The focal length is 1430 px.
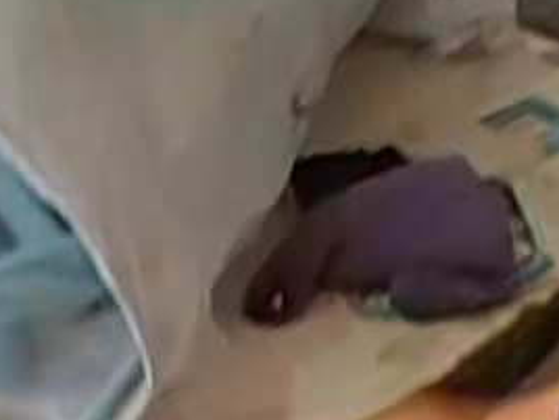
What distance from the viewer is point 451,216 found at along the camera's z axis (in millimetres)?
741

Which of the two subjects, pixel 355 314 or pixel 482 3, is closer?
pixel 355 314

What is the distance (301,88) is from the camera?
2.309 feet

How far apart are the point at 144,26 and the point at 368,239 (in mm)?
170

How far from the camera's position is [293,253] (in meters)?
0.69

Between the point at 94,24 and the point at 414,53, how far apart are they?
0.37 meters

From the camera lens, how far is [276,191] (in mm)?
672

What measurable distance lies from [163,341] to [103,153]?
0.253ft

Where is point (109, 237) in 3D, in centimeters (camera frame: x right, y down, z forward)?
(-6.6, 1.1, 55.1)

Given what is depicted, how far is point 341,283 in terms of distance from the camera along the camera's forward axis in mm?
699

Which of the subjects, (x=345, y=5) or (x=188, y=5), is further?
(x=345, y=5)

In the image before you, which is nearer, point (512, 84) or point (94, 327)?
point (94, 327)

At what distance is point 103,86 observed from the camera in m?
0.57

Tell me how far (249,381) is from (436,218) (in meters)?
0.15

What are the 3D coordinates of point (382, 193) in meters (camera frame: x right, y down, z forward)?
(0.051, -0.008, 0.727)

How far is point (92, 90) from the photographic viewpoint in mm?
558

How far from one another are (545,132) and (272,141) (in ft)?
0.83

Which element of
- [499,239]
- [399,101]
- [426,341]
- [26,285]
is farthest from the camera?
[399,101]

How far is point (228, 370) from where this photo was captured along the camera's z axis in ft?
2.08

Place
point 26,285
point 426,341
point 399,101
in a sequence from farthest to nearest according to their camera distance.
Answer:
point 399,101
point 426,341
point 26,285

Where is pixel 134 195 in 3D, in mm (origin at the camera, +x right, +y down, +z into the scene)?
(-58, -6, 569)

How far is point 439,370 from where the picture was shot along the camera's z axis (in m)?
0.67

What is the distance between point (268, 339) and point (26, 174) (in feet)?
0.56
